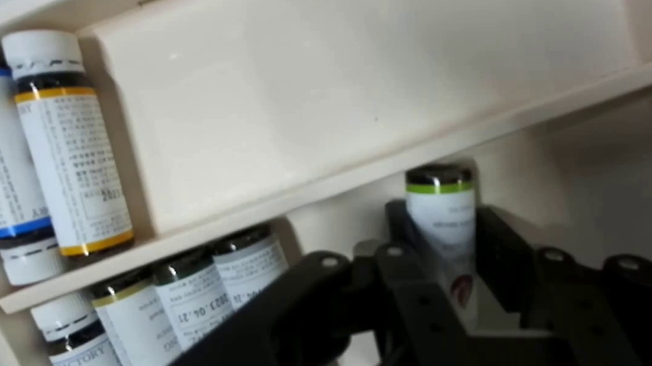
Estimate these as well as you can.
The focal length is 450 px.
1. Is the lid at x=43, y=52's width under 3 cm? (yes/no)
Yes.
